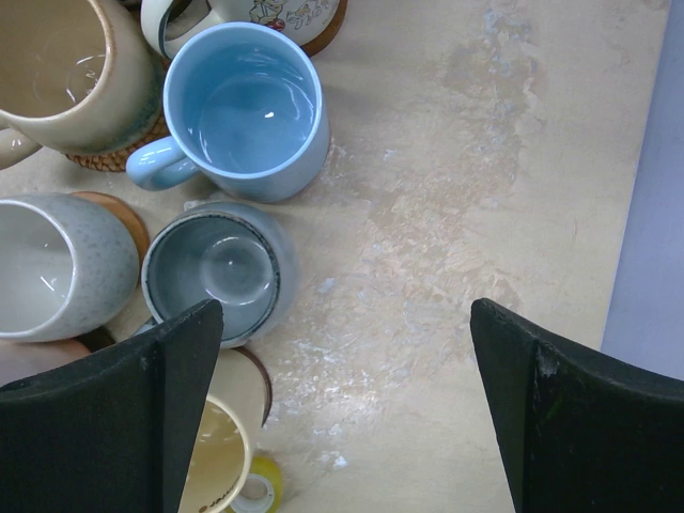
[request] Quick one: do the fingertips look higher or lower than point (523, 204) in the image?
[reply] lower
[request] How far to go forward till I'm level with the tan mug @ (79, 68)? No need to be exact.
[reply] 8 inches
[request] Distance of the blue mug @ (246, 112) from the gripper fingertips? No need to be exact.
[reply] 9 inches
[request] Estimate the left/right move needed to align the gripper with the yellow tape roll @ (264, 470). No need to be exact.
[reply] 3 inches to the left
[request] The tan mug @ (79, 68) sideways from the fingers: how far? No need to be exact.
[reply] 7 inches to the left
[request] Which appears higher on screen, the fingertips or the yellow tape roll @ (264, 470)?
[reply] the fingertips
